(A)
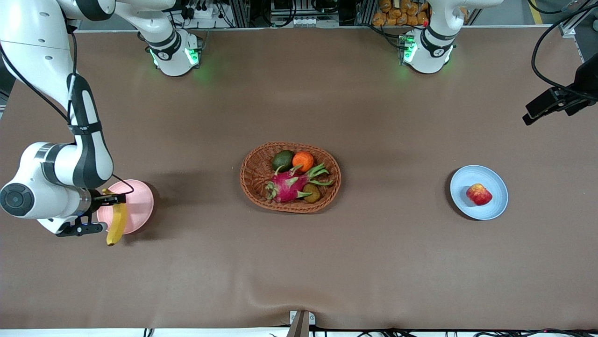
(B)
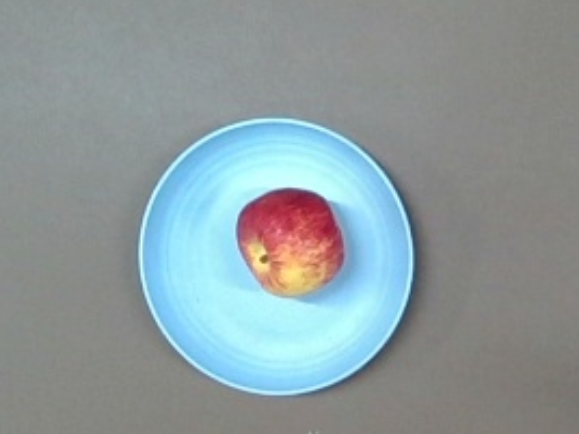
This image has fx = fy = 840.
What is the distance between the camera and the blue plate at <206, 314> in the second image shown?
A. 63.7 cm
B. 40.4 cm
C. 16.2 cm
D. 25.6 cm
A. 63.7 cm
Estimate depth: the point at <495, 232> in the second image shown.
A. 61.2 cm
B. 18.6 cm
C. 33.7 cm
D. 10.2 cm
A. 61.2 cm
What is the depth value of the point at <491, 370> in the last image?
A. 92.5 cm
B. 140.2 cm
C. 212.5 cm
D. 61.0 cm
D. 61.0 cm
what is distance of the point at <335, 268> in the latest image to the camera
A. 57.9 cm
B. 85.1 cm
A. 57.9 cm
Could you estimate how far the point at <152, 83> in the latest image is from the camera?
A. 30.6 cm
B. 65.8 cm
B. 65.8 cm
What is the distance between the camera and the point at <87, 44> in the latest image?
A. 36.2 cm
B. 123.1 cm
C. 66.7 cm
C. 66.7 cm
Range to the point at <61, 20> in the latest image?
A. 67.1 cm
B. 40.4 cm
A. 67.1 cm
